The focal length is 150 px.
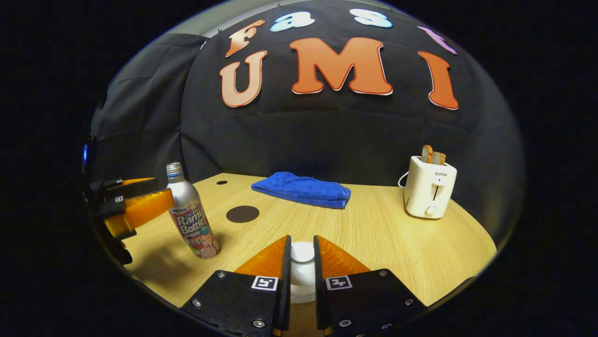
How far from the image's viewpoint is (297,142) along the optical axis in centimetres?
60.9

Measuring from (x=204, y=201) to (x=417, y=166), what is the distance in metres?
0.70

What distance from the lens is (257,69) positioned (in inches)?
19.92

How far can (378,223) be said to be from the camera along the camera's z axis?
12.76 inches

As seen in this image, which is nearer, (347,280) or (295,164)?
(347,280)

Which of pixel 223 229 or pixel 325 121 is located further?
pixel 325 121

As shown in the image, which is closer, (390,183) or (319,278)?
(319,278)

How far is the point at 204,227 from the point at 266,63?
70.5 centimetres

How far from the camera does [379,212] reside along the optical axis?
37.6cm

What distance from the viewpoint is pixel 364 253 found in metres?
0.23

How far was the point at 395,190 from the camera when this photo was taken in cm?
50.4

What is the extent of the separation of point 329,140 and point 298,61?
0.40 meters

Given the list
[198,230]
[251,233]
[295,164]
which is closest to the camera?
[198,230]

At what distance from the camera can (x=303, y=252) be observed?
11.7 cm

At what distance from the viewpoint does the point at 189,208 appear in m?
0.17

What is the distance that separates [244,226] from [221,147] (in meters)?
0.61

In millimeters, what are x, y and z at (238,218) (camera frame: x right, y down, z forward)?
(-167, 142, 365)

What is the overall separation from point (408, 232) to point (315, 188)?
1.095ft

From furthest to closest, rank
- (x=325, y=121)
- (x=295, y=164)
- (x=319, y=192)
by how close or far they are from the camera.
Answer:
(x=295, y=164) > (x=325, y=121) > (x=319, y=192)

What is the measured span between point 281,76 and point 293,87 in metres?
0.08

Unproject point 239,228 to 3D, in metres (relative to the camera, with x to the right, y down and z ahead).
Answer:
(-0.148, 0.156, 0.320)

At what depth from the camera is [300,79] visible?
0.48 m

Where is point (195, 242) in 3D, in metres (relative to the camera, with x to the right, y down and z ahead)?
(-0.177, 0.134, 0.181)
